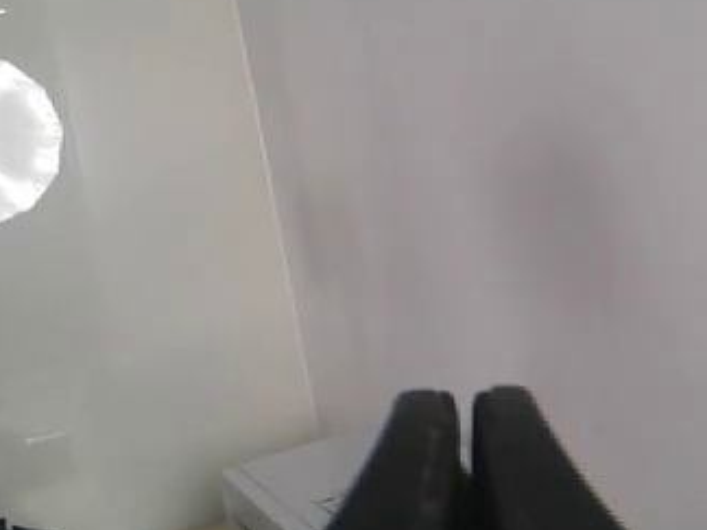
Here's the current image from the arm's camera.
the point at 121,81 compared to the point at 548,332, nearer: The point at 548,332
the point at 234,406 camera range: 2.23 m
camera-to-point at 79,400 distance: 2.11 m
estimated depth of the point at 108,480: 2.16 m
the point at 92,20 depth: 2.03 m
